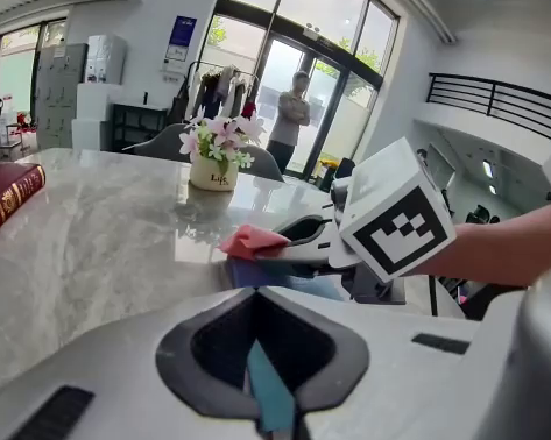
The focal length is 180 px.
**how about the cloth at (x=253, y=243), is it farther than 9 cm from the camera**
yes

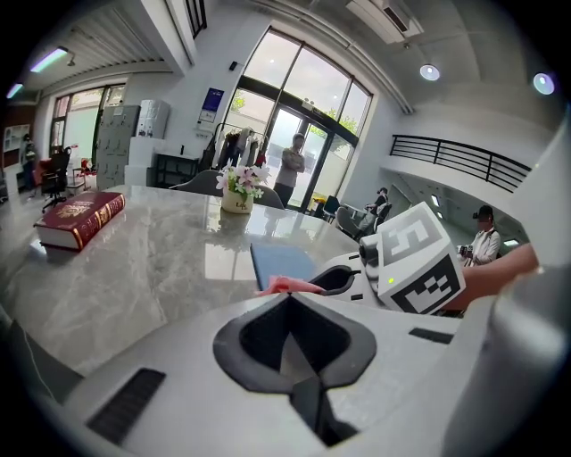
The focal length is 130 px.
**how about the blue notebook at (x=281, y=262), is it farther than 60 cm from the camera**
no

